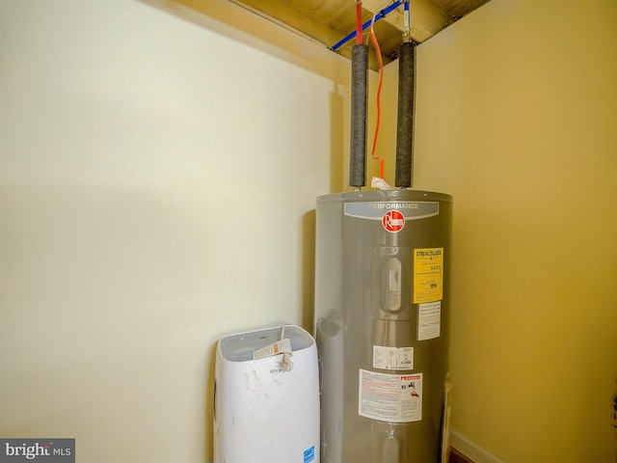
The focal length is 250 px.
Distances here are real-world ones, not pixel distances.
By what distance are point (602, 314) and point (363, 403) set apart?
0.77 meters

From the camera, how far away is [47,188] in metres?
0.70

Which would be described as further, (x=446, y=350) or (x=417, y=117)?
(x=417, y=117)

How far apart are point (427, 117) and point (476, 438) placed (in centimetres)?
143

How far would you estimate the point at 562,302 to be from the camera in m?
0.82

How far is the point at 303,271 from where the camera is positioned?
115 cm

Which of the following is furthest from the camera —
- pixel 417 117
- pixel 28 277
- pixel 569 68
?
pixel 417 117

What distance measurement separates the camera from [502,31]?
0.96 metres

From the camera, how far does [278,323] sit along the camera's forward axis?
1.07m

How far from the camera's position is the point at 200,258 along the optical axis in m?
0.92

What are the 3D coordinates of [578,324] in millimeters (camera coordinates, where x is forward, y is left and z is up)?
(794, -868, -299)

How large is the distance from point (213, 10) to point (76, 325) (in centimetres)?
118

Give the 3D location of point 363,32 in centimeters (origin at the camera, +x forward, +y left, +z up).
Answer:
(120, -27, 96)

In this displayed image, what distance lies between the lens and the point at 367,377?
0.76 meters

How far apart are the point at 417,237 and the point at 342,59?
1060 mm

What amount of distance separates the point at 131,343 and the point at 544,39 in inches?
68.6

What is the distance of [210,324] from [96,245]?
17.9 inches

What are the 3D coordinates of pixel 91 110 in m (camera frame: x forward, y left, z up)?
(0.74, 0.65, 0.36)

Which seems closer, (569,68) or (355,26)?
(569,68)

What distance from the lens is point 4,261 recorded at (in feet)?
2.17

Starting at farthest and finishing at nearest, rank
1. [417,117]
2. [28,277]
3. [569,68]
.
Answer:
[417,117]
[569,68]
[28,277]

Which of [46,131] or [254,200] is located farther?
[254,200]

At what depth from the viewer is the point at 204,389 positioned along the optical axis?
3.07ft
